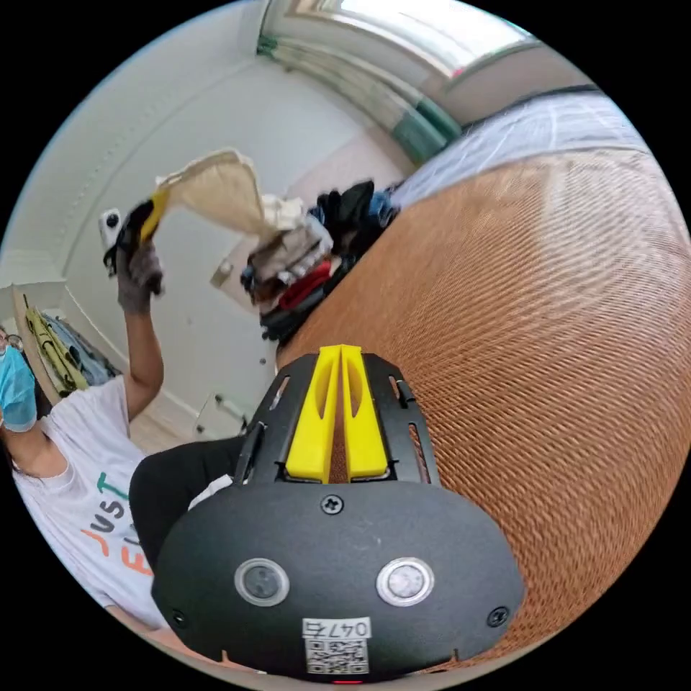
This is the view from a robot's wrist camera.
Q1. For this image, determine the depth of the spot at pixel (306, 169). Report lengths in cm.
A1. Around 111.3cm

